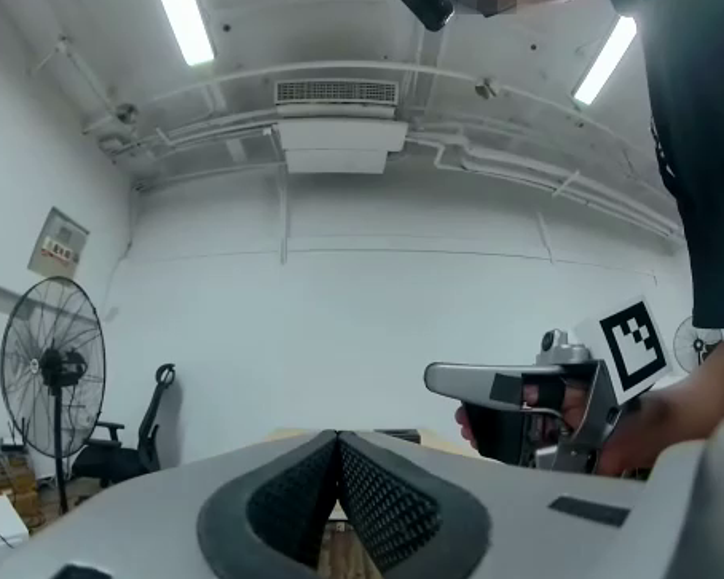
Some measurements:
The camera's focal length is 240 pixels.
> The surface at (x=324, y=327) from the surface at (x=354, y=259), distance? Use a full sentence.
As the crow flies, the surface at (x=324, y=327) to the surface at (x=354, y=259) is 0.62m.
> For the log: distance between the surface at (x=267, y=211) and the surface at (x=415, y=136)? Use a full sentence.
From the surface at (x=267, y=211) to the surface at (x=415, y=136) it is 1.42m.
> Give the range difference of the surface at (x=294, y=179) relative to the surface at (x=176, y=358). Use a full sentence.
Seen from the camera, the surface at (x=294, y=179) lies further off than the surface at (x=176, y=358) by about 0.70m.
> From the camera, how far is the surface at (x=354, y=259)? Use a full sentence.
Relative to the camera, the surface at (x=354, y=259) sits at a depth of 1.96m.
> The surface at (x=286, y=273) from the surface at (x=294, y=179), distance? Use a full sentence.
The straight-line distance between the surface at (x=286, y=273) and the surface at (x=294, y=179) is 1.04m.
